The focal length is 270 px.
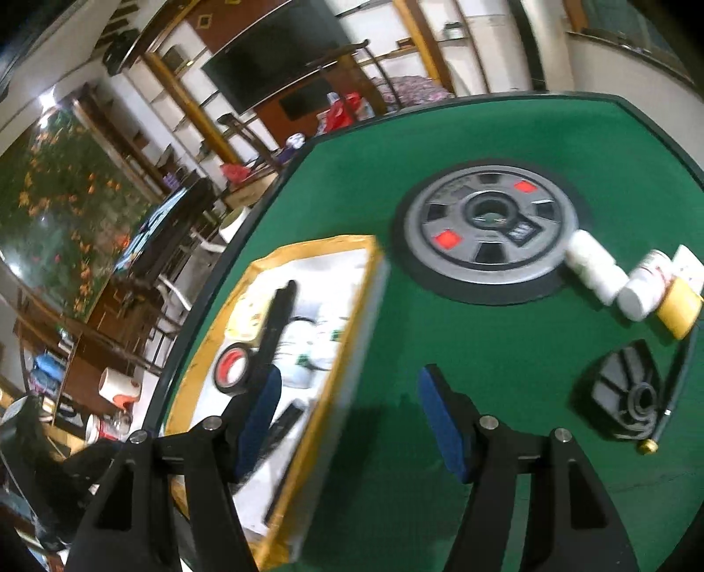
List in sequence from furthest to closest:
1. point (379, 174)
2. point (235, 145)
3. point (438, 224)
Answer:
point (235, 145)
point (379, 174)
point (438, 224)

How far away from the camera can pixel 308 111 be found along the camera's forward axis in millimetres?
1906

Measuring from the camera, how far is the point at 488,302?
0.652 feet

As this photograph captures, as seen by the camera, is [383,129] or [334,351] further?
[383,129]

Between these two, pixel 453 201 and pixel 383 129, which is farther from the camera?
pixel 383 129

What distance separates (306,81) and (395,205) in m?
2.142

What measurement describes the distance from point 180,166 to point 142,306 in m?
1.995

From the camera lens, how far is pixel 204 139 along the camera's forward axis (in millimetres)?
2163

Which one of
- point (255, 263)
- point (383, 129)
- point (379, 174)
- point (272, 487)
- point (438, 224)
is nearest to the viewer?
point (272, 487)

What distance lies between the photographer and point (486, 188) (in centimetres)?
27.0

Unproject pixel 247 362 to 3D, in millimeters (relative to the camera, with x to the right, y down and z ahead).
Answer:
(-107, 68, 257)

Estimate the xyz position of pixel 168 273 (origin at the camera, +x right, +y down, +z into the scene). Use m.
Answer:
(-1.323, -0.165, 1.630)

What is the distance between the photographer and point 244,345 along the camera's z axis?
272mm

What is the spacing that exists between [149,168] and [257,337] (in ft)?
11.110

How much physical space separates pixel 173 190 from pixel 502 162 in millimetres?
3428

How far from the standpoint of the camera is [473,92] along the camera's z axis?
1462 millimetres

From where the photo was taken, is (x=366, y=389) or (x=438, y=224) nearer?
(x=366, y=389)

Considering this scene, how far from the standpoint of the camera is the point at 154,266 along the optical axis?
4.240ft

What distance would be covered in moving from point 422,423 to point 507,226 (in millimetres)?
198

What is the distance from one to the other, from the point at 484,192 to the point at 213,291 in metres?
0.420

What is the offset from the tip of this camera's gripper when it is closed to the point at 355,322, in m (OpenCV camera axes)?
(0.002, -0.018, 0.070)

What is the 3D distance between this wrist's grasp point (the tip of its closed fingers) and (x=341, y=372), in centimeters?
5.3

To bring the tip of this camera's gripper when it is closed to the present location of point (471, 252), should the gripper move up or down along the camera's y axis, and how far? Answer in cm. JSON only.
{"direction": "up", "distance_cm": 7.8}

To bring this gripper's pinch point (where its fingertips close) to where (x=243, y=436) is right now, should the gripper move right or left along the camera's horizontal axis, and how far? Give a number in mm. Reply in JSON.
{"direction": "left", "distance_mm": 34}

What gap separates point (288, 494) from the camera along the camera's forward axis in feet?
0.426

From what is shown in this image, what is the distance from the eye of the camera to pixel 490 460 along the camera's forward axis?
0.055 metres

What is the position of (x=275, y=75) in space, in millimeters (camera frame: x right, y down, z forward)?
(-605, -1762, 1555)
